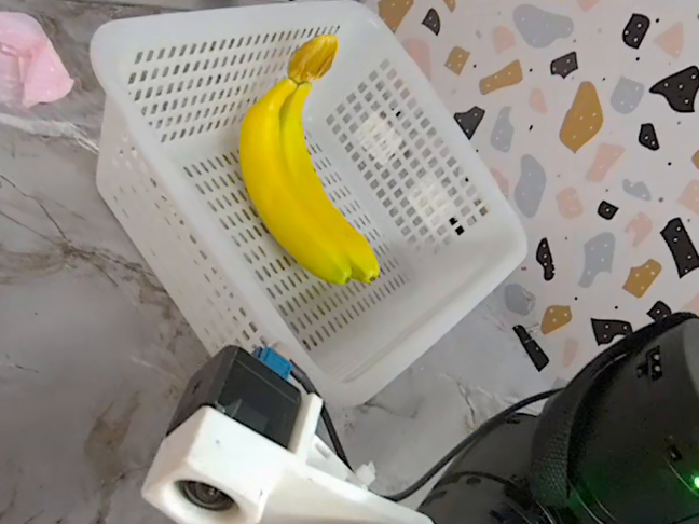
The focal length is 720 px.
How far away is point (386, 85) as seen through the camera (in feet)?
2.31

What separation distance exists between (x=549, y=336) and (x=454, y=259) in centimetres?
21.5

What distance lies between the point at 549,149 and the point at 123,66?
0.49 m

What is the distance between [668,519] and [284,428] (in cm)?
12.6

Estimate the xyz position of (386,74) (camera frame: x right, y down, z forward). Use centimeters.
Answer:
(3.2, -15.6, 70.4)

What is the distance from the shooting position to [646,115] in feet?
2.46

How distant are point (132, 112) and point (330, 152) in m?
0.31

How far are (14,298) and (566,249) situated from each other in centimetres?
57.9

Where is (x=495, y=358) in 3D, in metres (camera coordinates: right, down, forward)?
(0.148, 0.097, 0.743)

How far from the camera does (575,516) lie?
0.24m

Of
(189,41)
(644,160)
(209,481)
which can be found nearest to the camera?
(209,481)

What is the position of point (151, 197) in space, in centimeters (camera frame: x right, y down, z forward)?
(-12.6, -3.5, 46.2)

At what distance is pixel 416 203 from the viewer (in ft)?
2.31

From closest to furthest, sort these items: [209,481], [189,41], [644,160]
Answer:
[209,481] → [189,41] → [644,160]

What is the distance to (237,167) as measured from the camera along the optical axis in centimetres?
62.3

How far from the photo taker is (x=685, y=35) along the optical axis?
0.72 m

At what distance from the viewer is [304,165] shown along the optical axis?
60.2 centimetres

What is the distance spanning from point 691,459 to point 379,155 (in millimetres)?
523

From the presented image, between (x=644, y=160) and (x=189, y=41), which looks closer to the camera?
(x=189, y=41)

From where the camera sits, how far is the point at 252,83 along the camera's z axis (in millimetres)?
613

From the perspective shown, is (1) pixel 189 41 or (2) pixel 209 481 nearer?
(2) pixel 209 481

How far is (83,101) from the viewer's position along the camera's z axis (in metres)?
0.56
